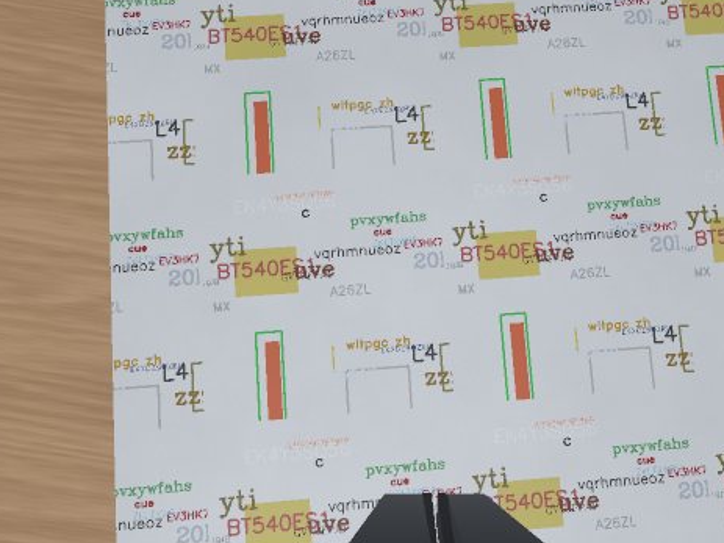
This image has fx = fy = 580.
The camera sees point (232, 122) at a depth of 18.3 cm.
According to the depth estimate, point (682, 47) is 17.8 cm from the camera.
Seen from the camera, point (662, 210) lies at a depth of 17.7 cm.
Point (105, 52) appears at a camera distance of 18.6 cm.
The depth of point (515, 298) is 17.8 cm.
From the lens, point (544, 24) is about 18.0 cm away.
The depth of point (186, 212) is 18.3 cm.
